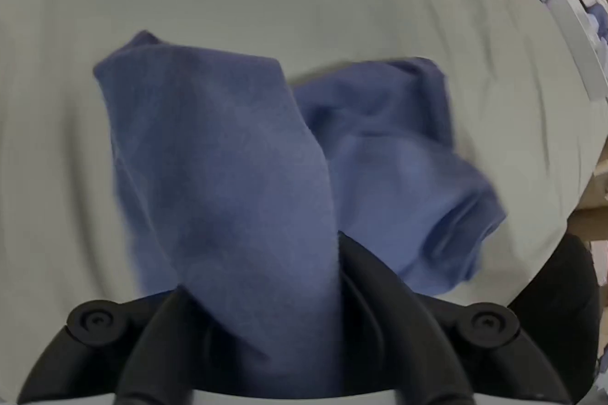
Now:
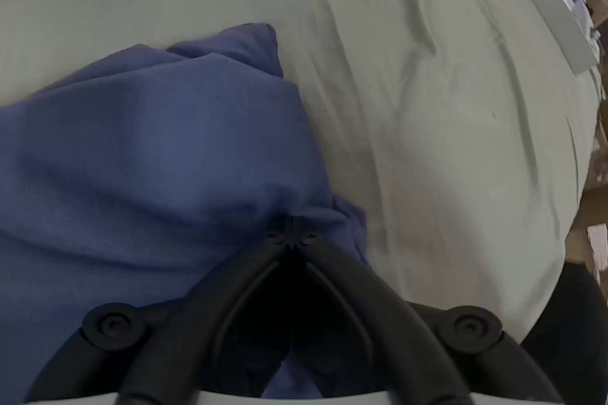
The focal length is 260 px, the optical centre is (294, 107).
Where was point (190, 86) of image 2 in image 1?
[401, 90]
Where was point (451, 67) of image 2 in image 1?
[504, 91]
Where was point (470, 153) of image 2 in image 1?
[511, 143]
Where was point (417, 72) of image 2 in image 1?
[487, 93]
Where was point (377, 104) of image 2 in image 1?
[470, 109]
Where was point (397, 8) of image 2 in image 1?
[479, 50]
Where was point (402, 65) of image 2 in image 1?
[481, 88]
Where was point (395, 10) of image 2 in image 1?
[477, 52]
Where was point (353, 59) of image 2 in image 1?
[459, 82]
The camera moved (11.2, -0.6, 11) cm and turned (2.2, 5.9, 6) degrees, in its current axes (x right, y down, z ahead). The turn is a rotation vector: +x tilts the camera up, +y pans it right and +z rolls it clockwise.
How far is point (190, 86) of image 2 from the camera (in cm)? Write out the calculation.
In image 1: (401, 90)
Lens distortion: too large to triangulate
Depth by eye ≈ 10.8 cm
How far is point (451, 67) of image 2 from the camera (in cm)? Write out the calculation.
In image 1: (504, 91)
Lens distortion: too large to triangulate
Depth by eye ≈ 17.4 cm
